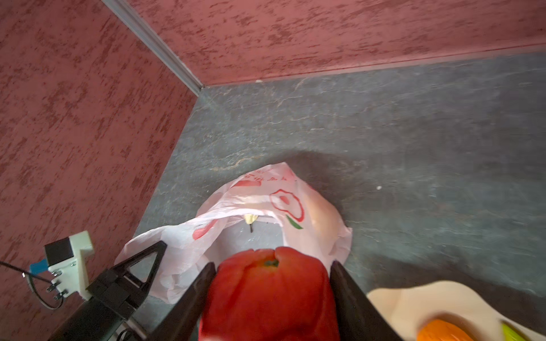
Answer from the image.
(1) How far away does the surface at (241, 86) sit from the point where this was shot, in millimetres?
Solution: around 665 mm
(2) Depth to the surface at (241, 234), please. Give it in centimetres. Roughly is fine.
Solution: around 45 cm
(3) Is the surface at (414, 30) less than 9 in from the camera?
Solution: nope
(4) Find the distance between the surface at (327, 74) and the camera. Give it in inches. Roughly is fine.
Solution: around 21 in
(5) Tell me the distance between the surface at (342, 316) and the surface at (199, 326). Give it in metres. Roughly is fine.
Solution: around 0.05 m
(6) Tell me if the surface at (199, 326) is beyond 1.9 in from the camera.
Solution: yep
